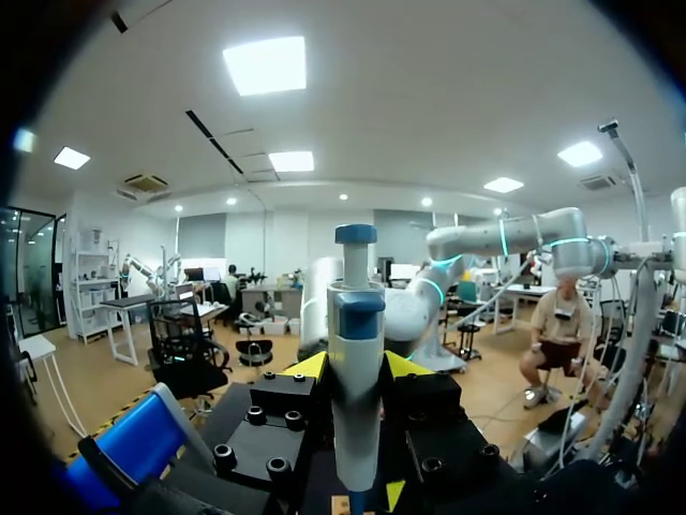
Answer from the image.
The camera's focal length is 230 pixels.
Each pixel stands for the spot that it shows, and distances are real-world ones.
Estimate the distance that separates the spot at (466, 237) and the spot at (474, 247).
3.5 centimeters.
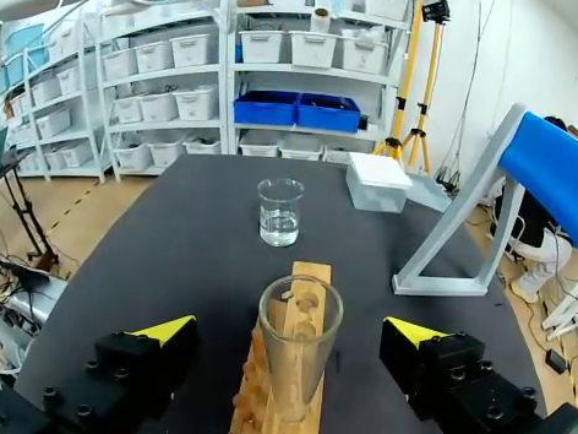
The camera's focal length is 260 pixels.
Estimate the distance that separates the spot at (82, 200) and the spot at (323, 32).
238.1 centimeters.
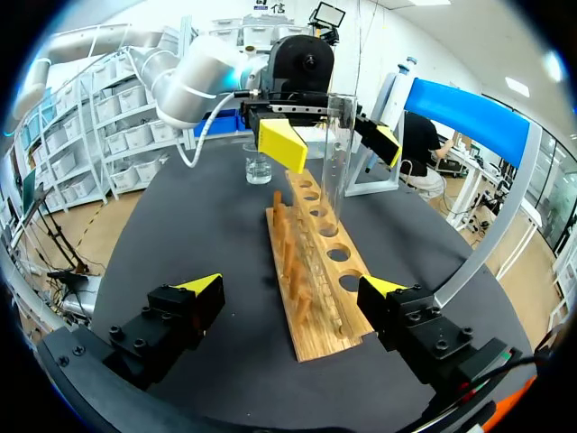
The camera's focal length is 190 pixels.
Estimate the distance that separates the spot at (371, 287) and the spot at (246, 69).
30.9 centimeters.
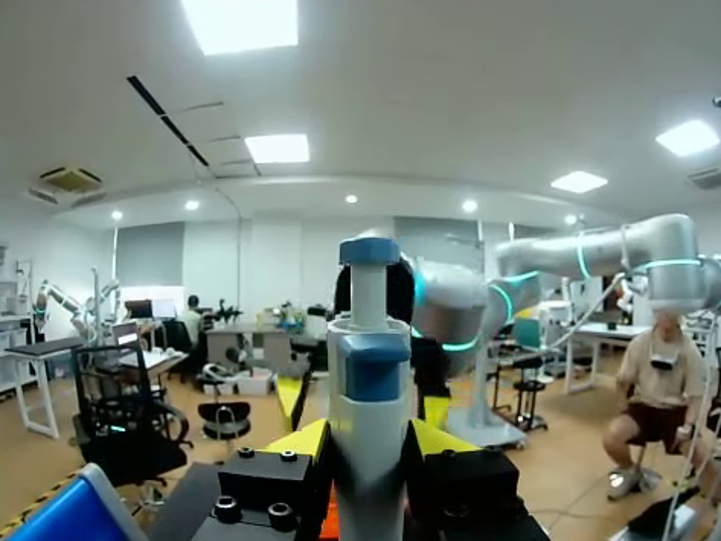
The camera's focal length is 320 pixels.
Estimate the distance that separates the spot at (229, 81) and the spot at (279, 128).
85.4 centimeters.
